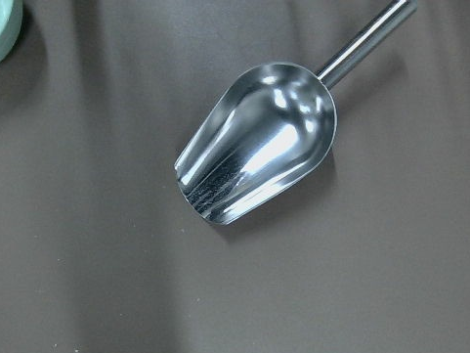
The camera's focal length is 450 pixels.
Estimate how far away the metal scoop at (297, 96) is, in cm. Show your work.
Physical size ≈ 8.0 cm
Edges: (265, 64), (334, 134)
Size in the image = √((334 − 265)² + (134 − 64)²) = 98 px
Depth = focal length × physical size ÷ size in the image = 450 × 8.0 ÷ 98 = 36.7 cm
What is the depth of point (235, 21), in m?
0.41
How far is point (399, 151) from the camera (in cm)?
39.7
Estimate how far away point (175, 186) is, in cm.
40.5
